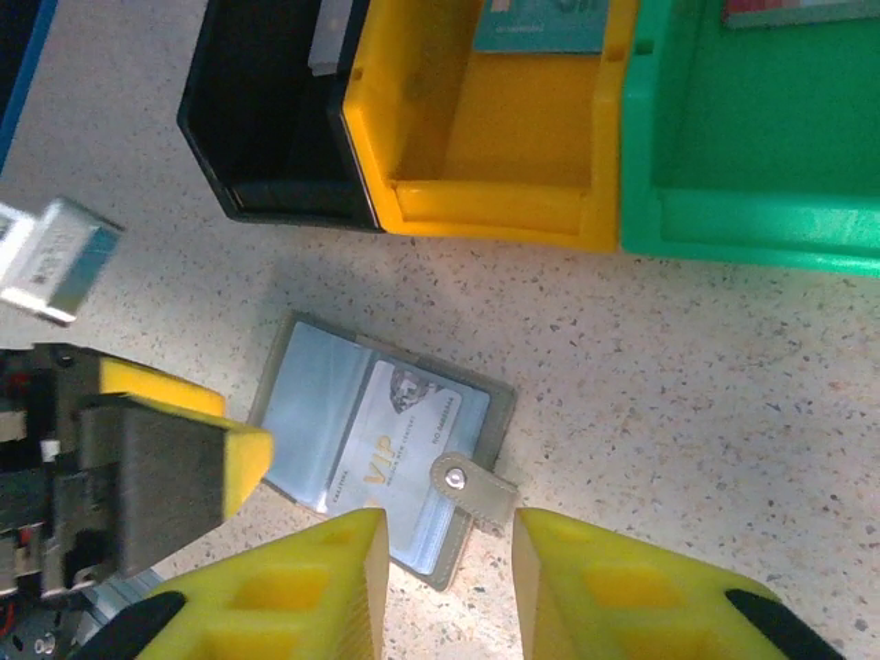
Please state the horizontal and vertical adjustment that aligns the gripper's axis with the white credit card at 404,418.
left 2.2cm, then down 9.1cm
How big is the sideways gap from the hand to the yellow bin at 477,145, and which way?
right 1.7cm
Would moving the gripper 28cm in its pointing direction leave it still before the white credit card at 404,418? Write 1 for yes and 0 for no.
0
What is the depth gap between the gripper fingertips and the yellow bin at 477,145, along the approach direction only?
approx. 23.8cm
